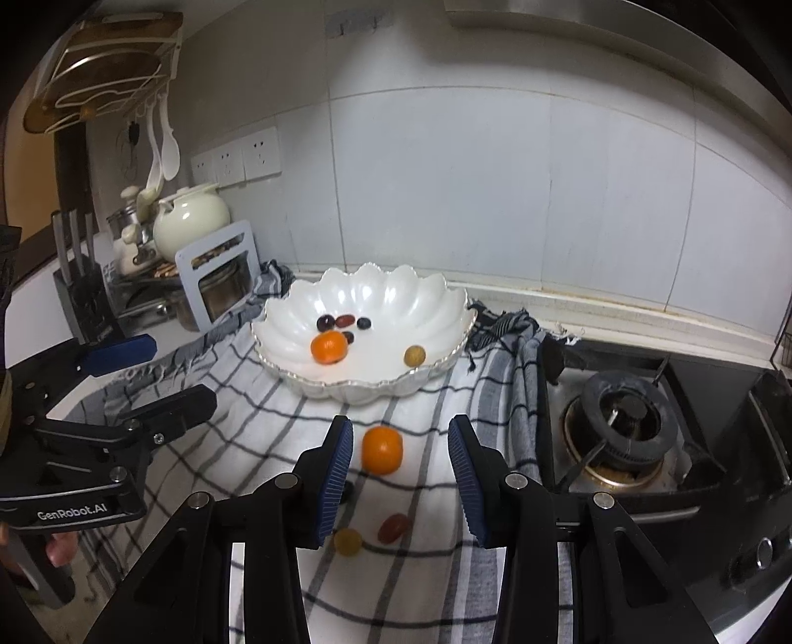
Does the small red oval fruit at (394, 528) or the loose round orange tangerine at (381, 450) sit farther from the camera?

The loose round orange tangerine

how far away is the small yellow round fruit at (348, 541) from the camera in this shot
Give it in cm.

Approximately 19.4 centimeters

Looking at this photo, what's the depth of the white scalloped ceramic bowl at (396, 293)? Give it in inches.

Approximately 19.1 inches

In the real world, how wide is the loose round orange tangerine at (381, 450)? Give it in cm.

Approximately 3.6 centimeters

